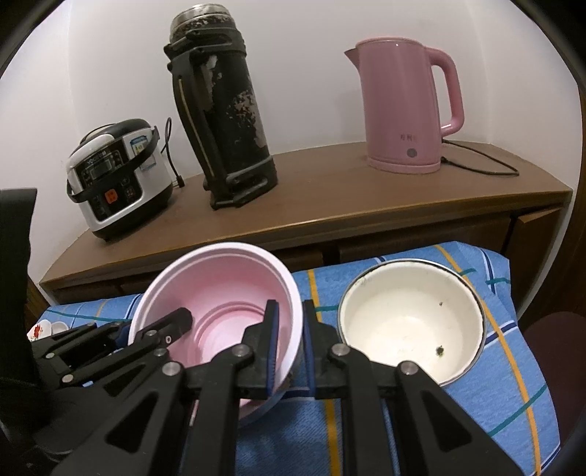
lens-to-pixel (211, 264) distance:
15.9 cm
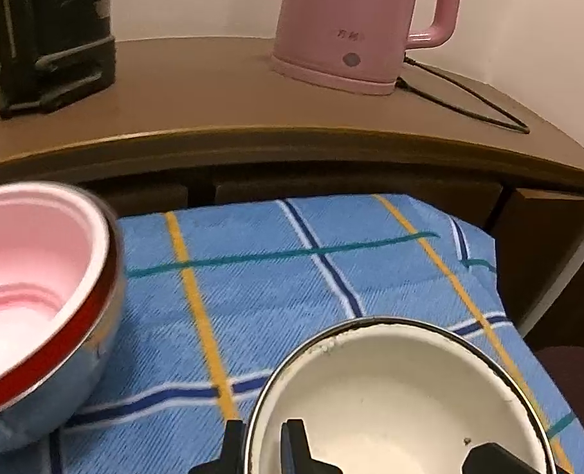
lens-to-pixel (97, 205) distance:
14.6 cm
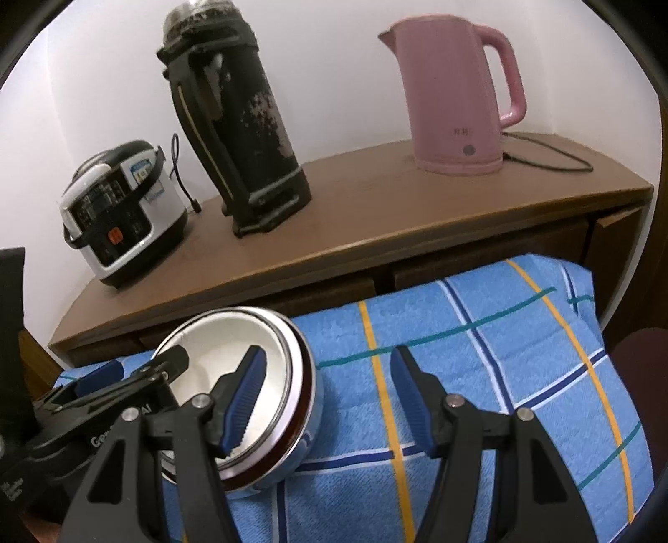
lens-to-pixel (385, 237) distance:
21.9 cm
